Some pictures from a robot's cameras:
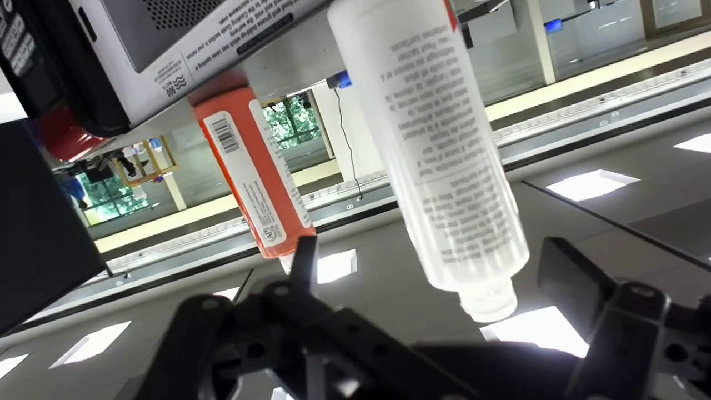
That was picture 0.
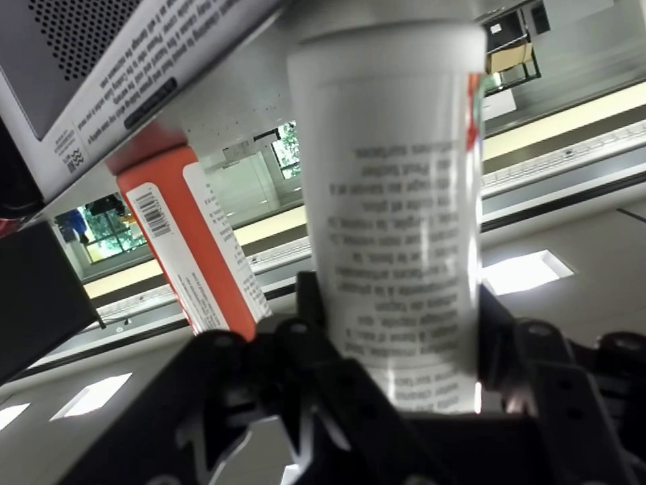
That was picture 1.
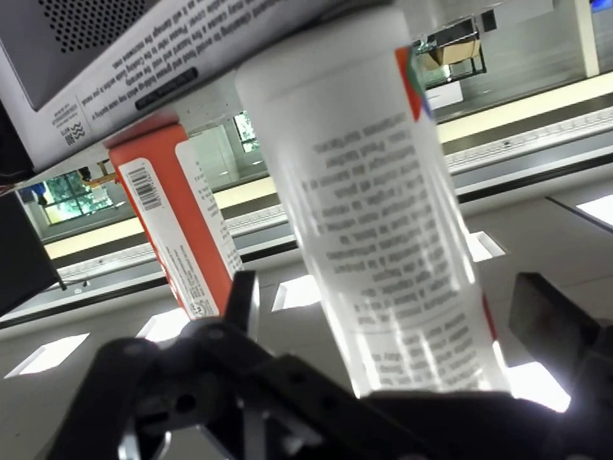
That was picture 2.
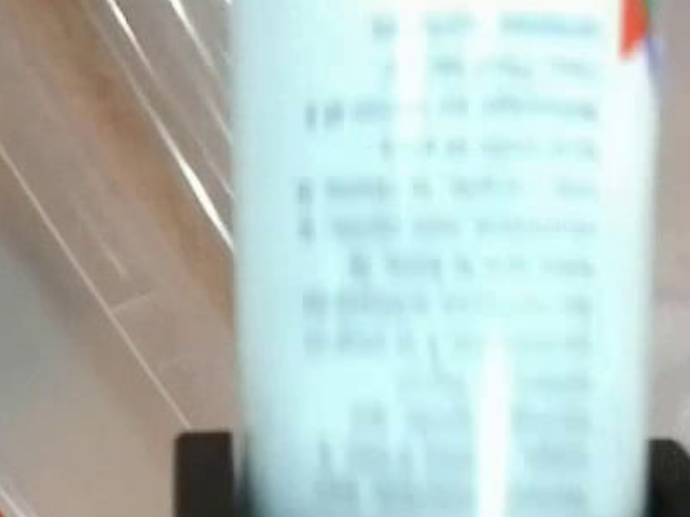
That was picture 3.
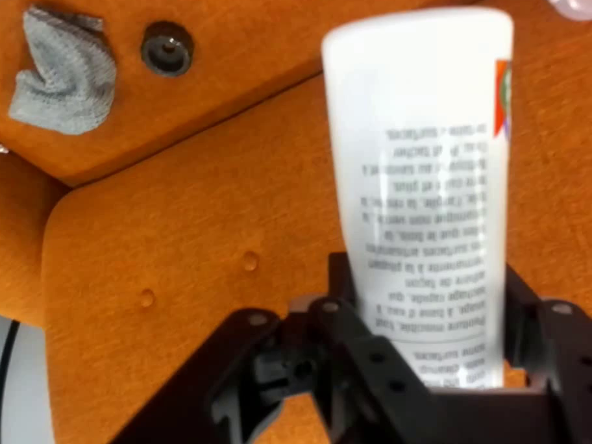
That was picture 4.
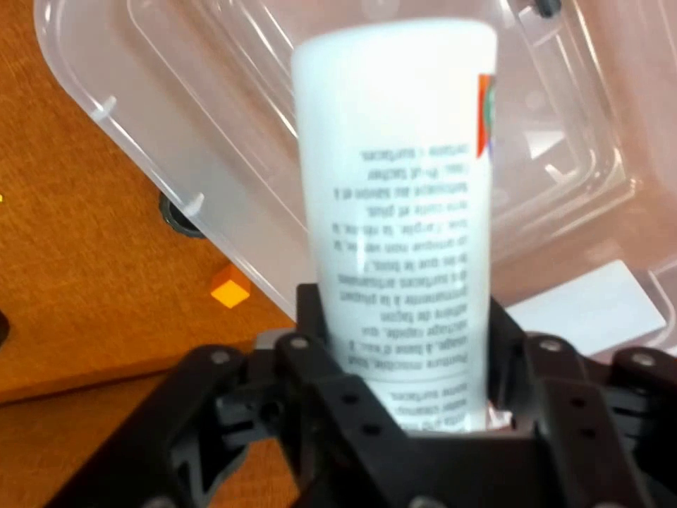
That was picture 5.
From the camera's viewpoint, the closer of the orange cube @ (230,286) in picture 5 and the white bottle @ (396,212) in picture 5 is the white bottle.
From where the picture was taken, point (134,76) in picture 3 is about 0.4 m away.
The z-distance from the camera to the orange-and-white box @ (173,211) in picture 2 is 0.3 m.
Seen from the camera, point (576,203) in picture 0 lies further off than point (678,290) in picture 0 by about 1.2 m.
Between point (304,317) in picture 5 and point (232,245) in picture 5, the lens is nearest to point (304,317) in picture 5.
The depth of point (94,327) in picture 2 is 4.0 m.
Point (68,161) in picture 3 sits 0.3 m from the camera.
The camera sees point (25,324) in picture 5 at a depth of 0.5 m.
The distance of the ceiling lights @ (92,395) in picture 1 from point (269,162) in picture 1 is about 2.8 m.
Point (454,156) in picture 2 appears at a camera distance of 4.4 m.
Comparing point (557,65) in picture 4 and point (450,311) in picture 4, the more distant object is point (557,65) in picture 4.
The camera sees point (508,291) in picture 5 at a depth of 0.5 m.
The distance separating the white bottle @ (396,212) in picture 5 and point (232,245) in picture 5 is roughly 0.2 m.
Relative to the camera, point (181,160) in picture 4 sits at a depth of 0.7 m.
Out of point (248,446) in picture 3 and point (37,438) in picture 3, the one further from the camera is point (37,438) in picture 3.
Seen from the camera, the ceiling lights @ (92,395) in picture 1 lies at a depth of 3.8 m.
